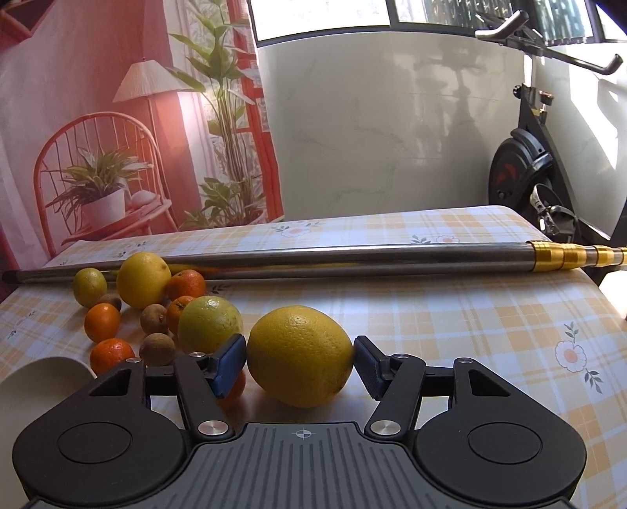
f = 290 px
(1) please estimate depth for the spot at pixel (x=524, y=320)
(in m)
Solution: ~0.176 metres
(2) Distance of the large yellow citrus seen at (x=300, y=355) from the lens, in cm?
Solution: ~11.8 centimetres
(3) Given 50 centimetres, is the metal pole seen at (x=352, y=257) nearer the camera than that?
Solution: yes
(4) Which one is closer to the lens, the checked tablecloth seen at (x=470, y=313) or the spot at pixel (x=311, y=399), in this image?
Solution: the spot at pixel (x=311, y=399)
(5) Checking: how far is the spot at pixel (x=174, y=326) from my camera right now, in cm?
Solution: ~21.7 centimetres
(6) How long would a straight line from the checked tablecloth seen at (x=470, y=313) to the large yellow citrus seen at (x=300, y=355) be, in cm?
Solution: ~15.2 centimetres
